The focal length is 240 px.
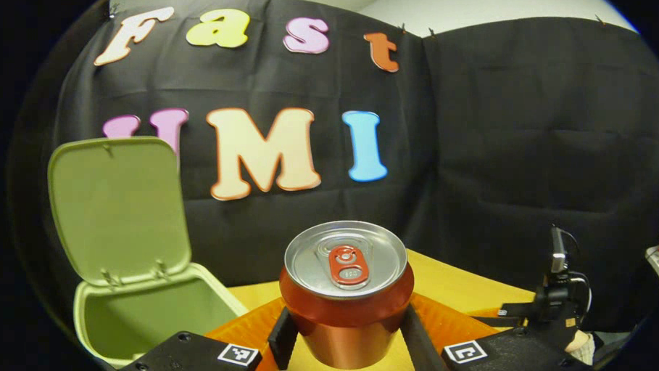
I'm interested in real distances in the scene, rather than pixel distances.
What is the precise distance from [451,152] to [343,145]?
1.719 feet

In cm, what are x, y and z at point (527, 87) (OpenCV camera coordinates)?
(81.5, -48.0, 62.2)

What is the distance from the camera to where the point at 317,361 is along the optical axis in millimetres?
324

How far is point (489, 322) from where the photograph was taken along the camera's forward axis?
0.22m

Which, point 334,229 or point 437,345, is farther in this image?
point 334,229

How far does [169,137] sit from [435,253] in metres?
1.20

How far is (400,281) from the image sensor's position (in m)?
0.09

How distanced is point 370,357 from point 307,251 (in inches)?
3.34

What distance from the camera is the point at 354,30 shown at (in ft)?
2.65

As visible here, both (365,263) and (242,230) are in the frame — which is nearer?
(365,263)

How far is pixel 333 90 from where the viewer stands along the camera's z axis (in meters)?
0.77

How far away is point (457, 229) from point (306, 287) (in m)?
1.04

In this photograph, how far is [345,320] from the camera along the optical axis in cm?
7.6

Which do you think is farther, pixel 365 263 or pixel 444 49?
pixel 444 49

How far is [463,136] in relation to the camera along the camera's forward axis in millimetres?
891

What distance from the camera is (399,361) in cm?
30.6

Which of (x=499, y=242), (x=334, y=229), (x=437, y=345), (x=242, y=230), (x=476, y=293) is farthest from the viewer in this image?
(x=499, y=242)

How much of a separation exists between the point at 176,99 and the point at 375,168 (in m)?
0.73

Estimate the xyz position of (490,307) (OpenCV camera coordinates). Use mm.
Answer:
(393, 346, 398)

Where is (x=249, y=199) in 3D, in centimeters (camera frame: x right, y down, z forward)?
(-23.8, 4.5, 65.5)

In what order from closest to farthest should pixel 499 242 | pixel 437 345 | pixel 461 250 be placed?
1. pixel 437 345
2. pixel 499 242
3. pixel 461 250

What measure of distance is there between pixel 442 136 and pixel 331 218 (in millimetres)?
682

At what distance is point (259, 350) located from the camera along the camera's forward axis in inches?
2.54
